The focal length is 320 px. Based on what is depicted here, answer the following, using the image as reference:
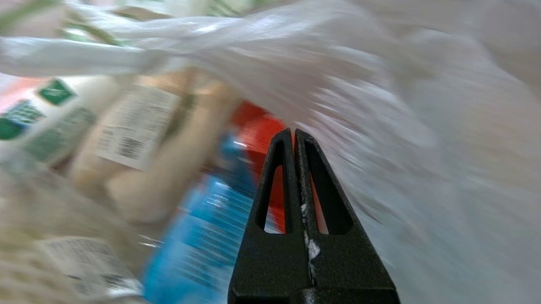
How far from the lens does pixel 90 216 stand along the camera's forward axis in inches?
8.35

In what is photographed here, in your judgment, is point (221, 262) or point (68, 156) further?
point (68, 156)

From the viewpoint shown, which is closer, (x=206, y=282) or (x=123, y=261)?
(x=206, y=282)

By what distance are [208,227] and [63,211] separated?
12.3 cm

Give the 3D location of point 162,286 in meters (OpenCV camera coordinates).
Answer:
(-0.051, 0.063, 0.146)

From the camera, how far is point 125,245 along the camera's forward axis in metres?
0.207

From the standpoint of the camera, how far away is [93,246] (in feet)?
0.645

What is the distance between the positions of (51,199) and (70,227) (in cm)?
2.5

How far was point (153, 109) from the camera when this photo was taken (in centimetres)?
22.8

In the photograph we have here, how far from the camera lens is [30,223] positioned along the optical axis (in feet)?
0.660

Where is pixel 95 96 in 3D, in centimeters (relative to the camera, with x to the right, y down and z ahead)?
(-13.5, -4.3, 24.1)

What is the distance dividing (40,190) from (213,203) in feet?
0.457

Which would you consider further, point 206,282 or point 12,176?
point 12,176

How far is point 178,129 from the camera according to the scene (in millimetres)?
225

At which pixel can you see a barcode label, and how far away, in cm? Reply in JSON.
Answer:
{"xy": [158, 133], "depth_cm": 22.2}

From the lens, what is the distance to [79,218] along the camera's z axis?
0.210 meters

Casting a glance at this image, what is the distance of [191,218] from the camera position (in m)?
0.162

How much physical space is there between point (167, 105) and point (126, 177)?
0.192 ft
